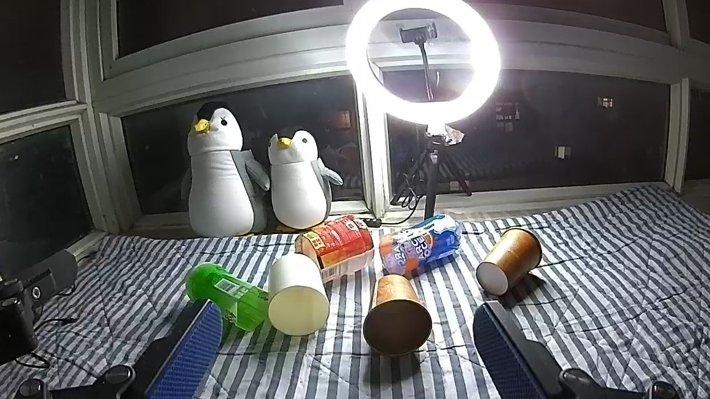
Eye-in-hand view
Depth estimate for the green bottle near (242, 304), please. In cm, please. ~41.3 cm.
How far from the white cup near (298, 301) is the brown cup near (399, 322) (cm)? ~12.2 cm.
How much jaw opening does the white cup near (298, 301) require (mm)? ~67 mm.
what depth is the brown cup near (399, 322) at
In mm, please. ~357 mm.
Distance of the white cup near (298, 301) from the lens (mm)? ~401 mm.
